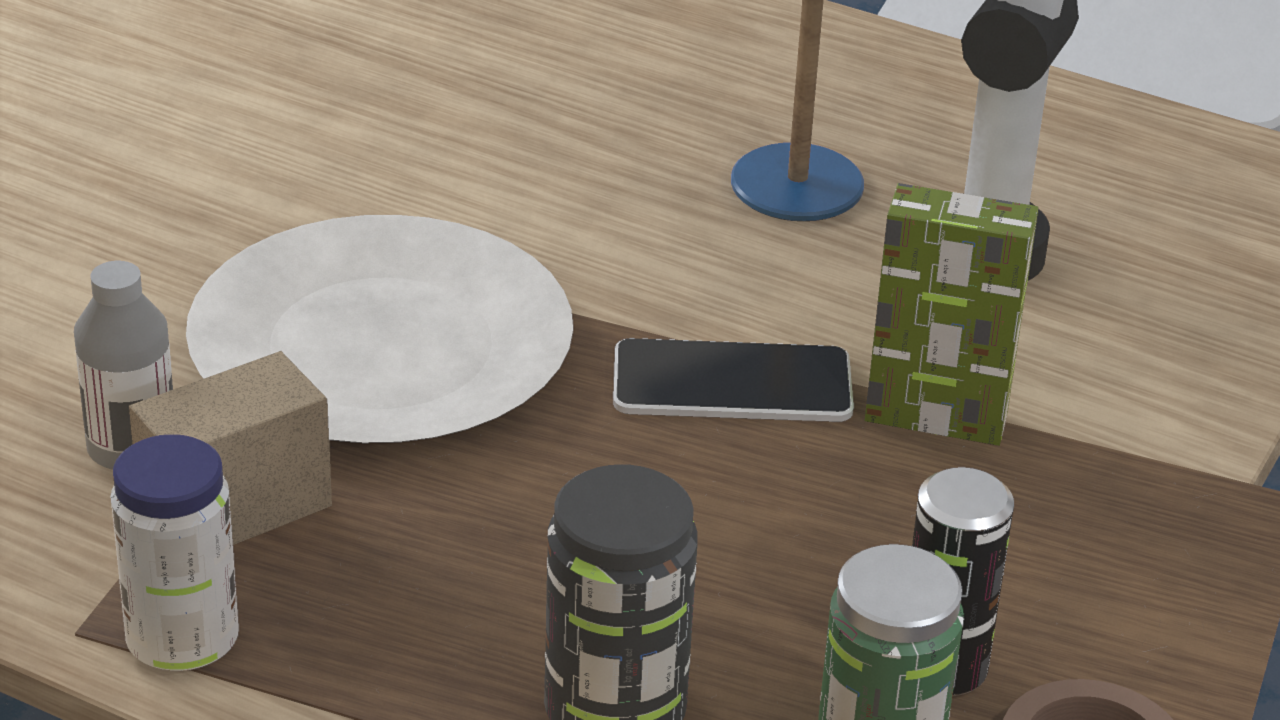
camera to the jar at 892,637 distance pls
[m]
1.43
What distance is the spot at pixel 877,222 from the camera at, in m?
1.96
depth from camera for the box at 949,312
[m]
1.70
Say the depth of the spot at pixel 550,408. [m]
1.77
